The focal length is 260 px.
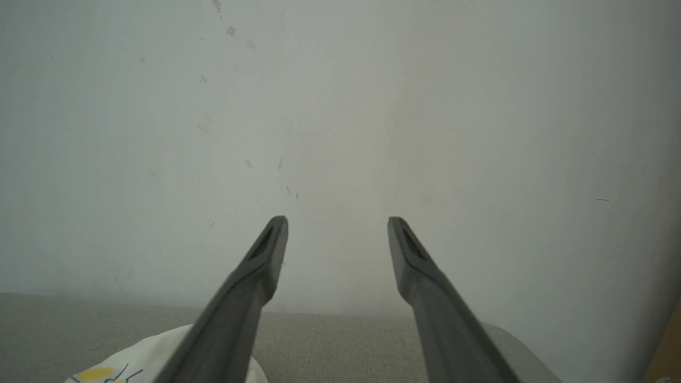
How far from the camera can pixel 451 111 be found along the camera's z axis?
0.48 m

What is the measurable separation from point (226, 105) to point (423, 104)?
366mm

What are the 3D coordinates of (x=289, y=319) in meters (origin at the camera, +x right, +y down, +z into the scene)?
(-0.078, 0.210, 0.425)

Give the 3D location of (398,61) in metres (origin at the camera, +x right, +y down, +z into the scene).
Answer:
(0.110, -0.230, 0.469)

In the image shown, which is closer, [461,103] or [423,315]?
[423,315]

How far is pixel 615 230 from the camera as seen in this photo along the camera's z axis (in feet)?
1.69

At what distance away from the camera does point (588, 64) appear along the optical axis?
45.7cm

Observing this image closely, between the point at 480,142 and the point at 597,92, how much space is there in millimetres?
237

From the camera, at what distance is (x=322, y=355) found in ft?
1.15

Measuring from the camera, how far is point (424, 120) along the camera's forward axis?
1.601 feet

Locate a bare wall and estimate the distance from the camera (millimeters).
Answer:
[340, 106], 488 millimeters

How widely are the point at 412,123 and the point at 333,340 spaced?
0.39 meters

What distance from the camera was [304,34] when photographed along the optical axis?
46.5 centimetres

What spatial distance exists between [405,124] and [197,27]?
418 mm

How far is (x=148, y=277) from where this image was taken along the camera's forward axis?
57.0 centimetres

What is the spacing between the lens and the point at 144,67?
48.3cm

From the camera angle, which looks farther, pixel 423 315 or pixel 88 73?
pixel 88 73
